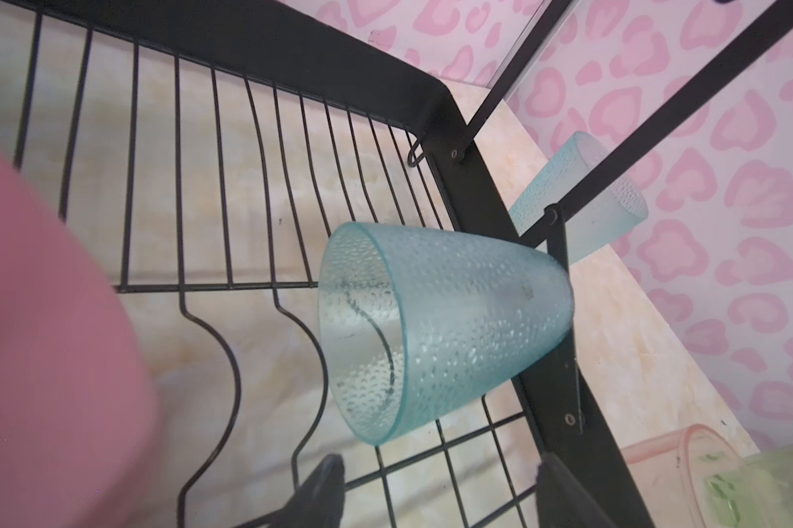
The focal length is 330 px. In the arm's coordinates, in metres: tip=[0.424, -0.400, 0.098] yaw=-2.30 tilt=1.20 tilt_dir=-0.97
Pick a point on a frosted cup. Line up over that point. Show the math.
Frosted cup: at (481, 325)
Going straight down, the gripper lands at: (338, 508)
Offset right in the picture ≈ 0.012 m
Offset up in the picture ≈ 0.045 m
Picture right, in the arm's axes = (cos(yaw), sin(yaw)) = (cos(-2.30), sin(-2.30)) = (-0.666, -0.746)
Picture up, in the arm's axes = (-sin(yaw), cos(yaw)) = (0.746, -0.666)
Move = offset right × picture right + offset up × picture up = 0.012 × (-0.666, -0.746) + 0.045 × (0.746, -0.666) = (0.026, -0.039) m
Goal = tip + move = (0.424, -0.400) + (0.026, -0.039) = (0.450, -0.439) m
Length of the move = √(0.026² + (-0.039)²) = 0.047 m
Lined up before the move (within 0.02 m)? 0.047 ≥ 0.02, so no
